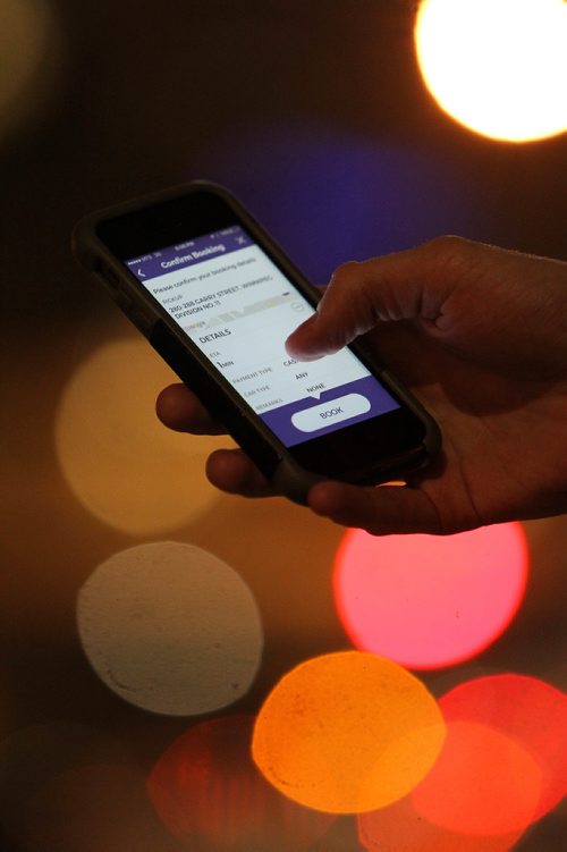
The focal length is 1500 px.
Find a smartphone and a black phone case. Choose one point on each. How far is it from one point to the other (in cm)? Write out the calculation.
Smartphone: pixel (246, 334), depth ≈ 51.3 cm
Black phone case: pixel (202, 368), depth ≈ 49.9 cm
Gap in the image plane ≈ 1.9 cm
Depth gap = 51.3 - 49.9 = 1.4 cm
Distance = √(gap in the image plane² + depth gap²) = √(1.9² + 1.4²) = 2.4 cm
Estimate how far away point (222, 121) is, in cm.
67.5
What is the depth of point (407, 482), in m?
0.506
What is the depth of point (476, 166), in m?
0.665
